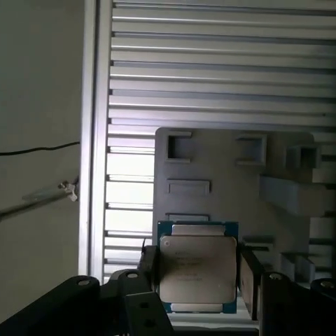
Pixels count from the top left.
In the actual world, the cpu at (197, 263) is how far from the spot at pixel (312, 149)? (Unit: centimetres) I'd say 25.8 centimetres.
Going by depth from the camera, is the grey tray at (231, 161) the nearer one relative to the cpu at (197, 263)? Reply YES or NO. NO.
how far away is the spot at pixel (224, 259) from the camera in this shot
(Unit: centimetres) Approximately 15.3 centimetres.
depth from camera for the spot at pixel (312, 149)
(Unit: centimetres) Depth: 33.8 centimetres.
